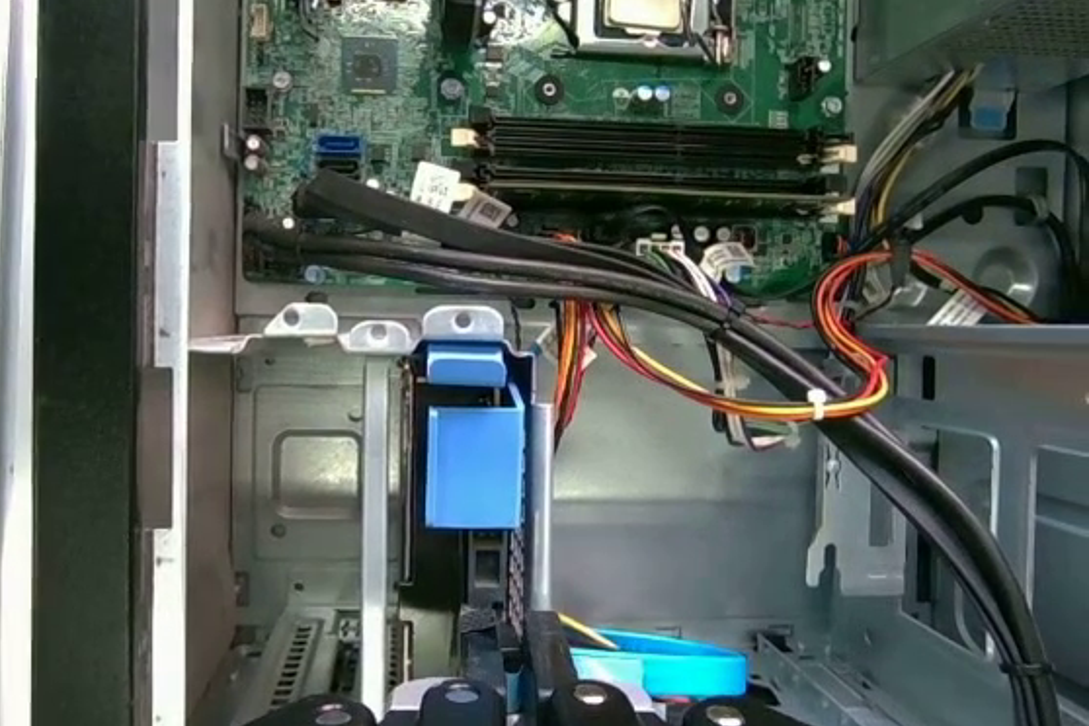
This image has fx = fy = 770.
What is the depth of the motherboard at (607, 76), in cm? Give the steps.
Actual size ≈ 24.8 cm
Edge pixels: (242, 76), (847, 76)
Apparent size = 847 - 242 = 605 px
Depth = focal length × actual size / apparent size = 770 × 24.8 / 605 = 31.6 cm
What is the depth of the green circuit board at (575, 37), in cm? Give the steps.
Actual size ≈ 24.6 cm
Edge pixels: (244, 37), (844, 37)
Apparent size = 844 - 244 = 600 px
Depth = focal length × actual size / apparent size = 770 × 24.6 / 600 = 31.6 cm
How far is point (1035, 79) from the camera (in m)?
0.318
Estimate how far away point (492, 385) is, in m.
0.169
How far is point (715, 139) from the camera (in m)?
0.308
